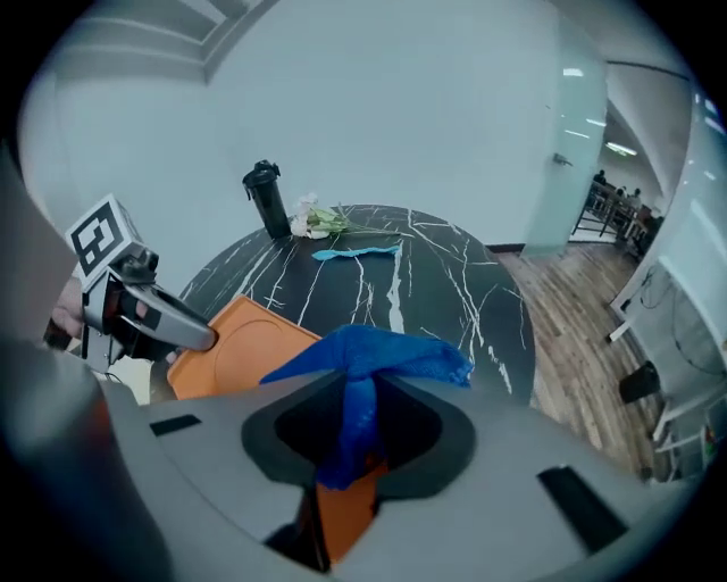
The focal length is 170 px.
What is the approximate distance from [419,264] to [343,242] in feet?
0.627

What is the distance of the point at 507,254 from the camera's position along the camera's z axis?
4.673ft

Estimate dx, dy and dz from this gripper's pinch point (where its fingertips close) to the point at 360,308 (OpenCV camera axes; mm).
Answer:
(2, -23, 147)

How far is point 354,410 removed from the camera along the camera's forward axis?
0.097m

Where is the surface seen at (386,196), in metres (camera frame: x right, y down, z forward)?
(0.150, -0.614, 1.050)

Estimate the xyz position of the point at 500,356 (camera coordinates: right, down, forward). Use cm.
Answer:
(17.1, 8.5, 17.3)

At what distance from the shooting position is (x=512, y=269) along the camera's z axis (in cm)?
127.4

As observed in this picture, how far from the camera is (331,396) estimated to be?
0.289ft

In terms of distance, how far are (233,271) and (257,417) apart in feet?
1.489

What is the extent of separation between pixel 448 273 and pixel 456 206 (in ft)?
3.714

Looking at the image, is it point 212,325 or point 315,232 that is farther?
point 315,232

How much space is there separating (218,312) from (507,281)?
1.822ft

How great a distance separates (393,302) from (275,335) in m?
0.168

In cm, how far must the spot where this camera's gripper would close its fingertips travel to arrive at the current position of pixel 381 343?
2.5

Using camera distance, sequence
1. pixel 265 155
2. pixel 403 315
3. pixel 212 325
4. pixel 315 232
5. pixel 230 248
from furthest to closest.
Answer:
pixel 265 155, pixel 230 248, pixel 315 232, pixel 403 315, pixel 212 325

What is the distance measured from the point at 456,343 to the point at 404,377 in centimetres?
13.7

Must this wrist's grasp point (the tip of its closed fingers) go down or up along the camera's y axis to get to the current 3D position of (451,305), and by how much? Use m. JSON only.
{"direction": "up", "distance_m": 0.028}

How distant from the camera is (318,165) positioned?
88.8 cm

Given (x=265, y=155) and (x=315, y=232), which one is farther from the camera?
(x=265, y=155)

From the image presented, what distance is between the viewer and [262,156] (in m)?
0.799

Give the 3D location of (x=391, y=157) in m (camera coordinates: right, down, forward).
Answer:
(0.164, -0.794, 0.881)

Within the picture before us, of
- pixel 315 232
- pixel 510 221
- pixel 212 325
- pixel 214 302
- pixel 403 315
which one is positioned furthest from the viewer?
pixel 510 221

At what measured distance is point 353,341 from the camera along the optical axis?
114mm

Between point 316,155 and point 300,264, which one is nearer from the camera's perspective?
point 300,264

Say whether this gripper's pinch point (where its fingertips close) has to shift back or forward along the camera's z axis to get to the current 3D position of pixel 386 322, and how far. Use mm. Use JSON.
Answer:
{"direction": "forward", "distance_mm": 126}

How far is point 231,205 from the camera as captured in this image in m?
0.954

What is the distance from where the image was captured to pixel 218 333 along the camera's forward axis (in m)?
0.151
